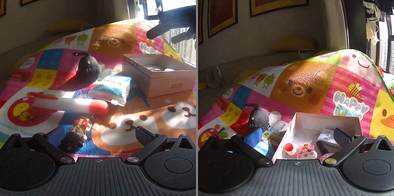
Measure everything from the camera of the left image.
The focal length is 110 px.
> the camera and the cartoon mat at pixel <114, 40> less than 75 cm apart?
Yes.
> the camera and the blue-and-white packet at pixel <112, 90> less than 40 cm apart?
Yes.
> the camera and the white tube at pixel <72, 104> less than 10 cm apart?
No.
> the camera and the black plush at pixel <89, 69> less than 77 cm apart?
Yes.
